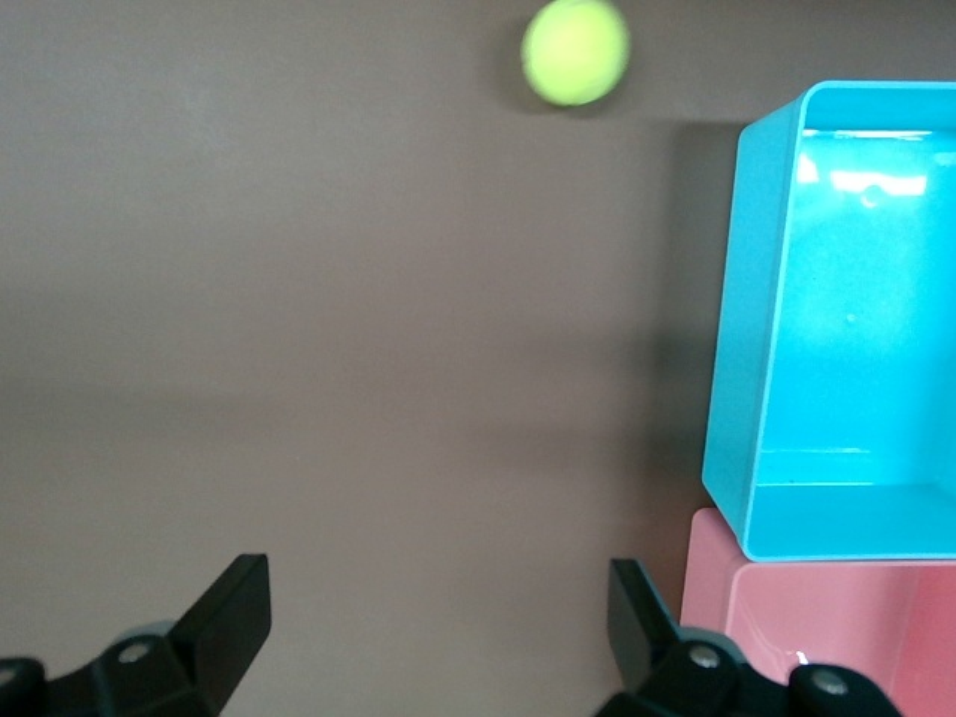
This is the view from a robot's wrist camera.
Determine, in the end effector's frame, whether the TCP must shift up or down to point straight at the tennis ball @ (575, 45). Up
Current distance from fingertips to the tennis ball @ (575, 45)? About 0.345 m
